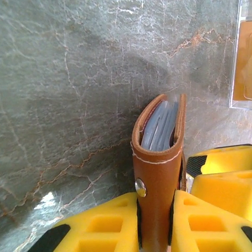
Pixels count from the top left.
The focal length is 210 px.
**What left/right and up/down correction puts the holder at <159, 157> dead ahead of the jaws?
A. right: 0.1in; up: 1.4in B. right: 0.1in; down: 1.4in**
A

